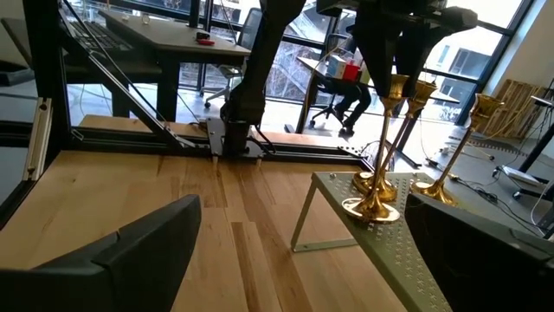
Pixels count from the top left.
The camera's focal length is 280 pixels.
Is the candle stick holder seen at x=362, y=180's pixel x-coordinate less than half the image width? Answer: No
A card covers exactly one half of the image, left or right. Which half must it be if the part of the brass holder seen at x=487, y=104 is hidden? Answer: Right
